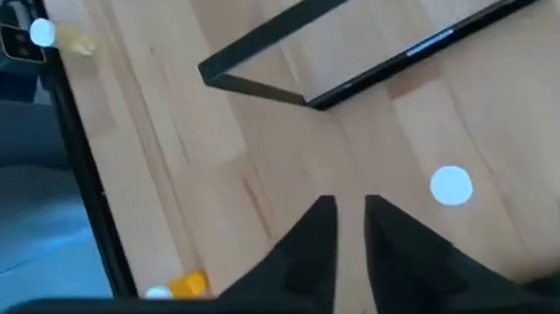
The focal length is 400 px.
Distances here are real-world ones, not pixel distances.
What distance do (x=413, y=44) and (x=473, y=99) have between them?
71 millimetres

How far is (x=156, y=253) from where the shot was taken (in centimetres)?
44.1

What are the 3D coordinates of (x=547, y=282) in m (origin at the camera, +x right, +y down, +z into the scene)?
(0.195, 0.092, 0.275)

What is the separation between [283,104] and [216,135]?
0.256 ft

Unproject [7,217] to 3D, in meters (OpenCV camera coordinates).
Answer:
(-0.393, 0.088, 0.612)

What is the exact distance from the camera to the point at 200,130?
0.412 metres

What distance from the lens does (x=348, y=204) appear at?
348 millimetres

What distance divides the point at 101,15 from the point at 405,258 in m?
0.485

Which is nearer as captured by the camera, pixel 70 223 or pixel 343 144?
pixel 343 144

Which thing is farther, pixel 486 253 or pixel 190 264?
pixel 190 264

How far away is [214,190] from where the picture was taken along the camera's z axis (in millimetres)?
407

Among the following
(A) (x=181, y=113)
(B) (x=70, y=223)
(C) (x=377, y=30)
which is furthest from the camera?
(B) (x=70, y=223)

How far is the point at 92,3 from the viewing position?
47.0cm

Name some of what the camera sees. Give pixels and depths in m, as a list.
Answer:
- small white-capped bottle (452, 185): 0.310 m

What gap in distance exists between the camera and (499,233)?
0.975 ft

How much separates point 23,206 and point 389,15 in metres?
0.609

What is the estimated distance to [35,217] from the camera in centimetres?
64.7

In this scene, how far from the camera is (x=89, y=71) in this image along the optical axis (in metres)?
0.475
